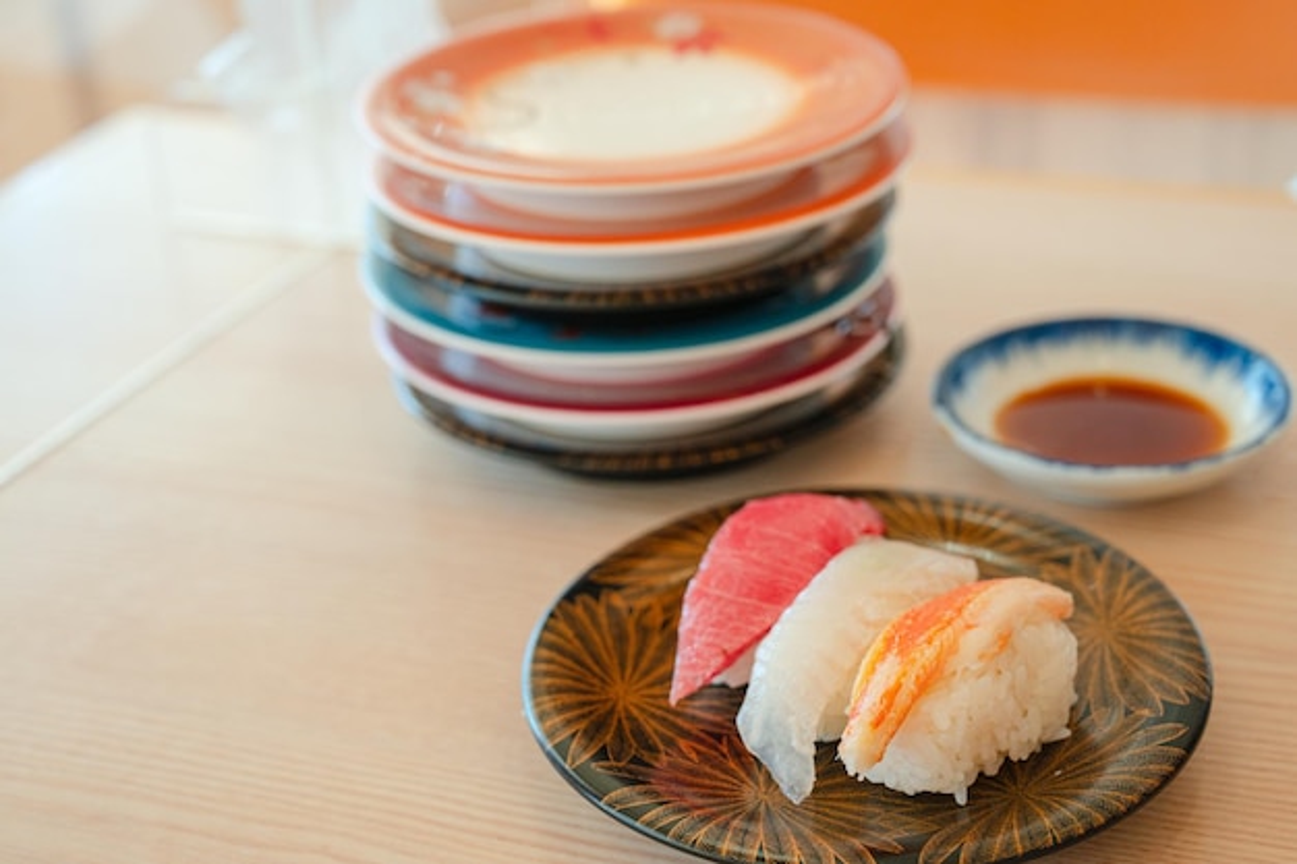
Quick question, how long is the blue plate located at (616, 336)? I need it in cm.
13.5

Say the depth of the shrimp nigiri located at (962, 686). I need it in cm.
51.0

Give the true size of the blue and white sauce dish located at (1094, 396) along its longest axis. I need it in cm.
9.9

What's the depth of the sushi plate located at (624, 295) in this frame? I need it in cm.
61.8

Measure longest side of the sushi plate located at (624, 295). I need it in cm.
13.7

